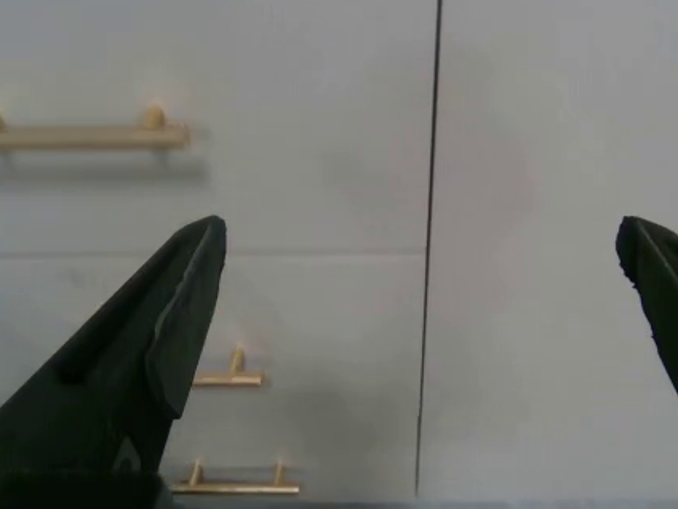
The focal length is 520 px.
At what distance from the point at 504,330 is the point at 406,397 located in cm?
13.2

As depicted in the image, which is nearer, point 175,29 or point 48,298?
point 175,29

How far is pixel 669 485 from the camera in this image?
2.247ft

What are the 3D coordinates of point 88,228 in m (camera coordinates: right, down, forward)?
(-0.162, -0.017, 0.358)

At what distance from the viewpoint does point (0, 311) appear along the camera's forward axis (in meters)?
0.428

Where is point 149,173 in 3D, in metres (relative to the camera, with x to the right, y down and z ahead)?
(-0.112, -0.048, 0.322)

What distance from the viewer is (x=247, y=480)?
662 mm

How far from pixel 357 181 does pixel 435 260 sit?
87mm

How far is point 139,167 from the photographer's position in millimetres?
318

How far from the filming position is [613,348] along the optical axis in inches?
17.05

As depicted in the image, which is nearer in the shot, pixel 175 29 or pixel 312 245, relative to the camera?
pixel 175 29

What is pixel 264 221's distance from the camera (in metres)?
0.347

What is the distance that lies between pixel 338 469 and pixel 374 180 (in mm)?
445

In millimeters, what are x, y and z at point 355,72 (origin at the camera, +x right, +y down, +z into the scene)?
(9, -93, 267)

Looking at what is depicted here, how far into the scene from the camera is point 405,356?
0.452 m

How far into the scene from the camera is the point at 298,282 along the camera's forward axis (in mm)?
388

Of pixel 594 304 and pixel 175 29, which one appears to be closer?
pixel 175 29

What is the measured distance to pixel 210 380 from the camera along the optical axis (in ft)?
1.503

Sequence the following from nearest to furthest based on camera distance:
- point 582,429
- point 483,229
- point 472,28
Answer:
point 472,28
point 483,229
point 582,429

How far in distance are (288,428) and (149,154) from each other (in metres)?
0.353

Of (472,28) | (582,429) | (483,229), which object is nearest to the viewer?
(472,28)

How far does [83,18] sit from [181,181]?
0.100 metres

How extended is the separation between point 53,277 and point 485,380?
1.194ft
